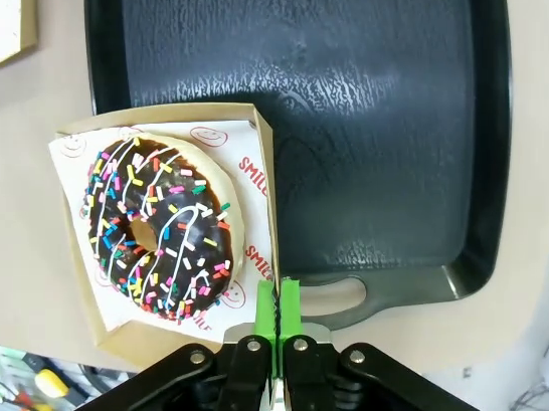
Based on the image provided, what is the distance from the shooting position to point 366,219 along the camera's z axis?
26.6cm

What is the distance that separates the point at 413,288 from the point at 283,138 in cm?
15.4

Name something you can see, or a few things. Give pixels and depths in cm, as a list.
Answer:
- purple donut (155,226): 14.8 cm

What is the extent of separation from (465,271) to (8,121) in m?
0.417

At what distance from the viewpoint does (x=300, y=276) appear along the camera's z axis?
0.286m

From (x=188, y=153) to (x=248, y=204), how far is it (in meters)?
0.033

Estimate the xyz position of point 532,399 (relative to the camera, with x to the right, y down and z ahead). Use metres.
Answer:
(1.455, 1.093, 1.474)

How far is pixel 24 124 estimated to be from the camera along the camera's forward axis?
10.46 inches

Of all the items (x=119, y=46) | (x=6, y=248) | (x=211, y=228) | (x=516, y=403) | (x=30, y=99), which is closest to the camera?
(x=211, y=228)

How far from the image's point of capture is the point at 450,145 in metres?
0.243

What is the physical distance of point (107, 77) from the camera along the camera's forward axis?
0.754ft

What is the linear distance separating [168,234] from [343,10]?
0.600 feet

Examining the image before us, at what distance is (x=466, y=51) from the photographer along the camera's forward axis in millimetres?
220

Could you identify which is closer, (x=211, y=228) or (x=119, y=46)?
(x=211, y=228)

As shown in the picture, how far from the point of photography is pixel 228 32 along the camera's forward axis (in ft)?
0.744

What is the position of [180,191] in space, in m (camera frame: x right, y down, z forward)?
(-0.037, -0.006, 0.141)

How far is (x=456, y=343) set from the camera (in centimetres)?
30.7

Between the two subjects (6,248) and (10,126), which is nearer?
(10,126)
